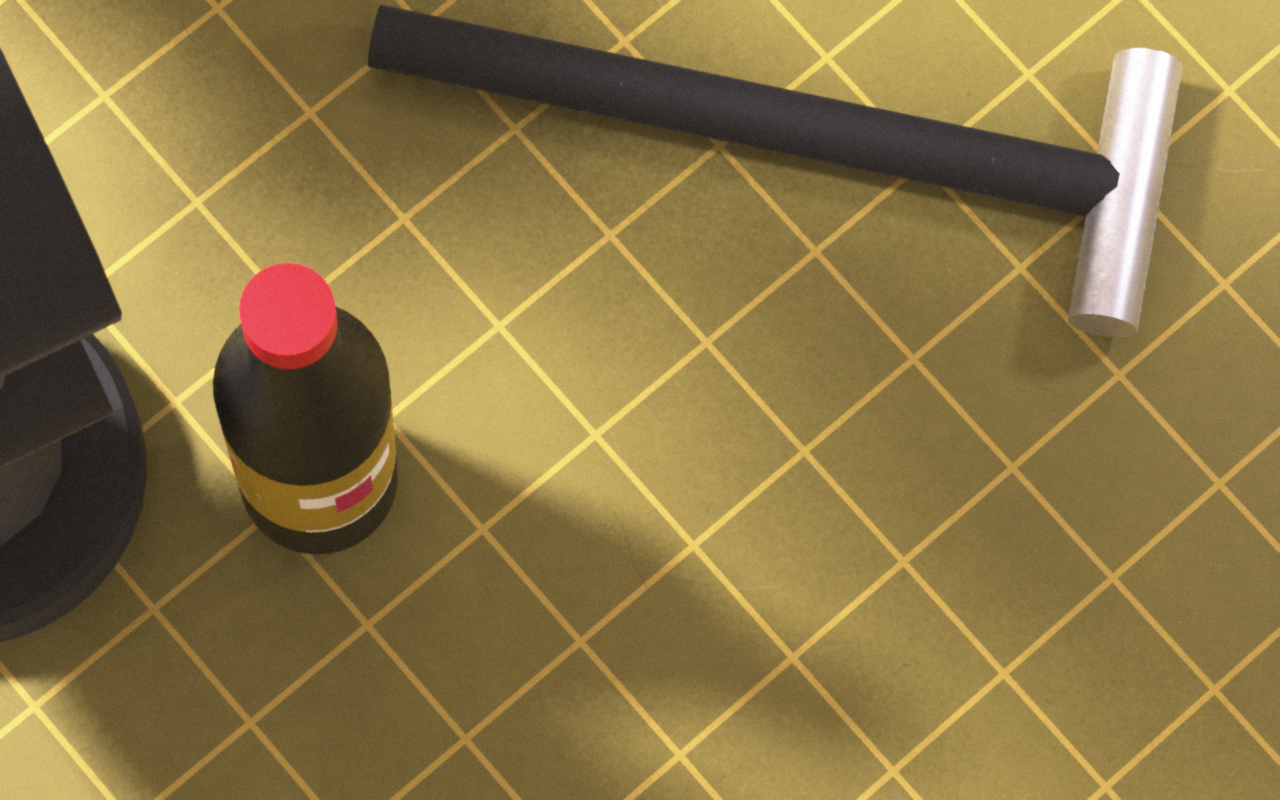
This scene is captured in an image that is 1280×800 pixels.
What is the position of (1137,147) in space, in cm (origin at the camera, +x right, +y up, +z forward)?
(19.2, 9.7, 130.1)

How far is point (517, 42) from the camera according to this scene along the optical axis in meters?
1.301

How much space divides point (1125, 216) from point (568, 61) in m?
0.222

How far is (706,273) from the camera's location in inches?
51.46

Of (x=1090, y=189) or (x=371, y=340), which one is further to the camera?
(x=1090, y=189)

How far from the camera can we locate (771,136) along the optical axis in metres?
1.301

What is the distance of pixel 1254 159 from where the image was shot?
1.330 metres

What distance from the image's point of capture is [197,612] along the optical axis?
1.264m

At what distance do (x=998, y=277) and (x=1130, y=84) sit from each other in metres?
0.091

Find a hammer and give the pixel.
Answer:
(848, 135)

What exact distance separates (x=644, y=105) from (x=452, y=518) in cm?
17.6

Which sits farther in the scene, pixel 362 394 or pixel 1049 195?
pixel 1049 195

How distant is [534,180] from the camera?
1313 millimetres

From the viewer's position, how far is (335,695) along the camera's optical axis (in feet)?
4.129

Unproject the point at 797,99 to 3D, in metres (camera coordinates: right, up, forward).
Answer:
(0.061, 0.116, 1.301)

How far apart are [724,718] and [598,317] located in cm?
16.3

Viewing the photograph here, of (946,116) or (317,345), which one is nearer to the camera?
(317,345)

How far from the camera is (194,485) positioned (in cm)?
127.6
